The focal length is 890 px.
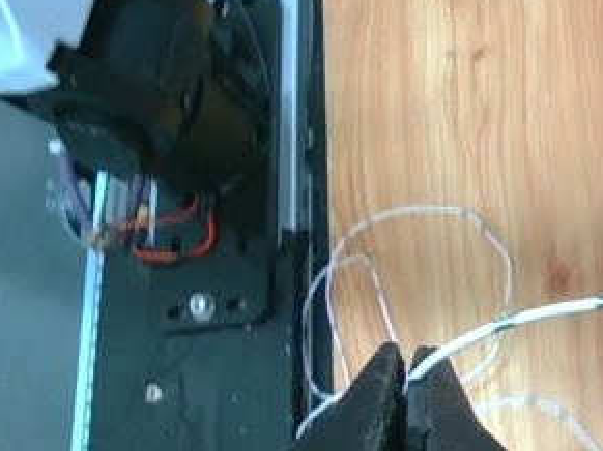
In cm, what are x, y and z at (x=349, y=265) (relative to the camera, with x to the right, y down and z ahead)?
(2.6, 2.1, 45.5)

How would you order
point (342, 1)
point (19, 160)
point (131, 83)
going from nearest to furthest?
point (131, 83) → point (342, 1) → point (19, 160)

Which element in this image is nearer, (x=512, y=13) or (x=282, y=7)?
(x=512, y=13)

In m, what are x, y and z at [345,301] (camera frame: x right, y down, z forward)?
(0.023, 0.038, 0.450)

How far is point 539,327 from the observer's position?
39.9 centimetres

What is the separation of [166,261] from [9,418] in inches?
4.94

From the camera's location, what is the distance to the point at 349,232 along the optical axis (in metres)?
0.459

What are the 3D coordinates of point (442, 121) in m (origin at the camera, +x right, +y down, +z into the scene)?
(0.074, -0.054, 0.458)

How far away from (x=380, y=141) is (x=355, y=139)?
0.58 inches

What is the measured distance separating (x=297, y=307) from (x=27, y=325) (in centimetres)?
16.6

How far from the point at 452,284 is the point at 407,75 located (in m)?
0.121

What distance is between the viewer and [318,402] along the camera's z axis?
0.443m

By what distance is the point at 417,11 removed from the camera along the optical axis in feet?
1.600

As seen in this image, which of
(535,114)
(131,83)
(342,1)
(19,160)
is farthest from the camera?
(19,160)

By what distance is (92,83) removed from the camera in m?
0.369

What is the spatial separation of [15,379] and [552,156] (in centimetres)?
31.9

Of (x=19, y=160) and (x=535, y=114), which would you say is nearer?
(x=535, y=114)

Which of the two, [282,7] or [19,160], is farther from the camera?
[19,160]

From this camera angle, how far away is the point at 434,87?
0.467 meters

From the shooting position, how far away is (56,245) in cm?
54.4

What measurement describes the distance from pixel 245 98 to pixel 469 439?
40.2cm

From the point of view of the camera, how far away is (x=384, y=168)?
464mm

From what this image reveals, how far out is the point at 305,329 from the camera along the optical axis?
46.0 cm
